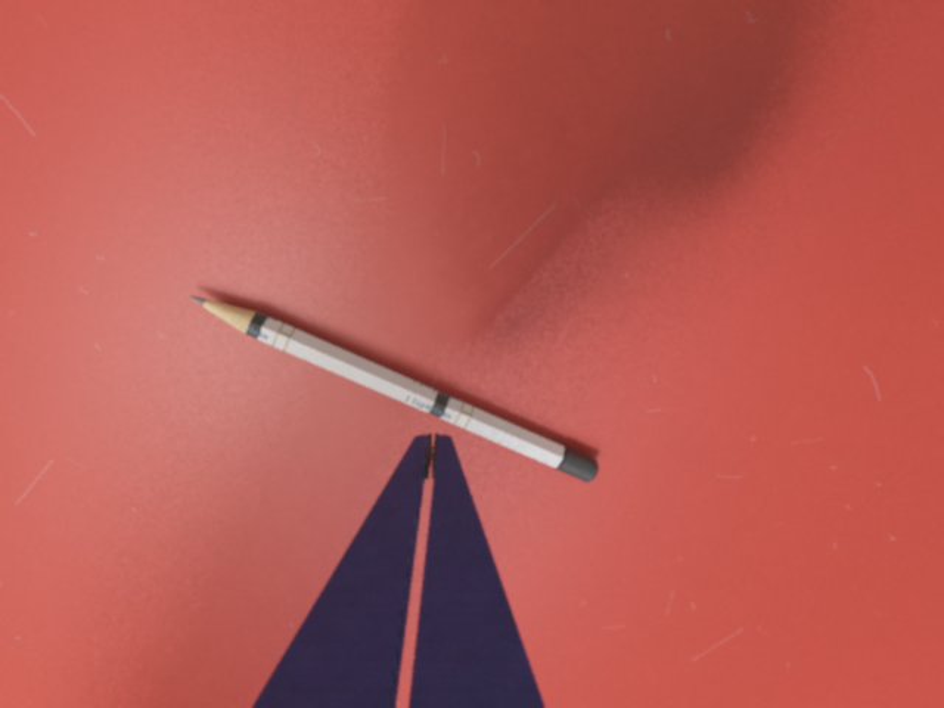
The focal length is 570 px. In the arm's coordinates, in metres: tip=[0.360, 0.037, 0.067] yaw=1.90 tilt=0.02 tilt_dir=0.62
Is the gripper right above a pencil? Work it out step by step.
Pencil: pixel (404, 390)
Where the gripper would land: (439, 382)
Error right in the picture ≈ -0.010 m
Error up in the picture ≈ 0.001 m
Picture right, in the arm's axes = (cos(yaw), sin(yaw)) = (cos(1.90), sin(1.90)) = (-0.323, 0.946)
Picture up, in the arm's axes = (-sin(yaw), cos(yaw)) = (-0.946, -0.323)
Move = error right * picture right + error up * picture up = -0.010 * (-0.323, 0.946) + 0.001 * (-0.946, -0.323) = (0.002, -0.010) m
Target = tip + move = (0.360, 0.037) + (0.002, -0.010) = (0.362, 0.027) m
Length of the move = sqrt(0.002^2 + (-0.010)^2) = 0.010 m
Lined up (within 0.02 m)? 0.010 < 0.02, so yes
